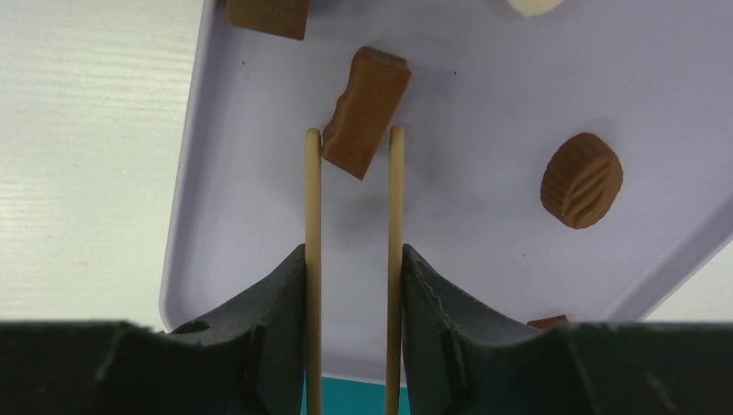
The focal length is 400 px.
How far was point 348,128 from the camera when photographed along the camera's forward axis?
124 millimetres

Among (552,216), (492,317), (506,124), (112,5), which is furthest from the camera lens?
(552,216)

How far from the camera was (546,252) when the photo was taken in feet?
0.594

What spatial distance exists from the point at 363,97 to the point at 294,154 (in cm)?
3.6

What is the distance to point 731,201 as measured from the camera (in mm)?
172

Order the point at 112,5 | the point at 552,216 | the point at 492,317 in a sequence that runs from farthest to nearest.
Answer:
the point at 552,216 > the point at 112,5 > the point at 492,317

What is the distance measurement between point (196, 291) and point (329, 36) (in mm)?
122

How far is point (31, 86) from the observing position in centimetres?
12.0

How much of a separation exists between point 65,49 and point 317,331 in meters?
0.115

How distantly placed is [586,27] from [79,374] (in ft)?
0.495

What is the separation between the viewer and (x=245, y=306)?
0.086 meters

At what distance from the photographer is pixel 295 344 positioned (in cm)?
9.8

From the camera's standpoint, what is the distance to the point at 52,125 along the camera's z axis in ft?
0.419

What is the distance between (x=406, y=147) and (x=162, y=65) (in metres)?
0.084

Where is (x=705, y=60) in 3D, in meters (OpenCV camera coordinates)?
(0.116, -0.050, 0.137)

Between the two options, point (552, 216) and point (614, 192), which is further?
point (552, 216)

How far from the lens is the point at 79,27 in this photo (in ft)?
0.369

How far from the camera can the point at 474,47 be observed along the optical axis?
0.415 ft

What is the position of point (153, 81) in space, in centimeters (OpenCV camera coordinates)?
(-6.7, -4.0, 12.3)

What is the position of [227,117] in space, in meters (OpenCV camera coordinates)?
(-0.046, -0.030, 0.131)

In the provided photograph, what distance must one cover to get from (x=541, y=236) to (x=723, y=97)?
0.080 metres

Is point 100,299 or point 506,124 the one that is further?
point 100,299

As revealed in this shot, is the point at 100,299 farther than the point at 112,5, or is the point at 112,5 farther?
the point at 100,299
